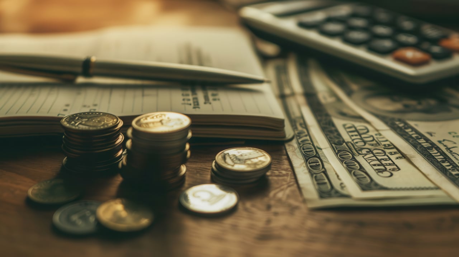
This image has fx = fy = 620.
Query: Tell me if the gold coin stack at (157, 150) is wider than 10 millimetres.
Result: Yes.
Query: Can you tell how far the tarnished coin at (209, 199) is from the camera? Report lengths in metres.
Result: Approx. 0.224 metres.
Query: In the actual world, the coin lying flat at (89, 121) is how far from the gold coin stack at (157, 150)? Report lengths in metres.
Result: Approx. 0.034 metres.
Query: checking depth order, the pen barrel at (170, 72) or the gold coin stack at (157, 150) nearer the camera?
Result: The gold coin stack.
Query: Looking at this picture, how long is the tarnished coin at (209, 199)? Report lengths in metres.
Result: Approx. 0.022 metres.
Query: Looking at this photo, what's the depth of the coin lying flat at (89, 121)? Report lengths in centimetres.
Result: Approx. 24.1 centimetres.
